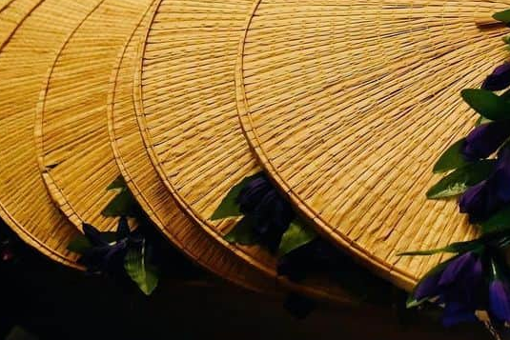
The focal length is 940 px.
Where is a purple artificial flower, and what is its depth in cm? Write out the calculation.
Pixel: (265, 210)
Endpoints: (252, 177), (278, 244)
Apparent size = sqrt((278 - 252)^2 + (244 - 177)^2) = 72 px
True size: about 5.2 cm
Distance = focal length * true size / apparent size = 940 * 5.2 / 72 = 67.9 cm
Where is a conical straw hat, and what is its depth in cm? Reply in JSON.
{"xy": [215, 38], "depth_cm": 81.4}
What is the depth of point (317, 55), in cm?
75.4
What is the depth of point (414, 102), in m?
0.718
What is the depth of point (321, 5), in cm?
78.9
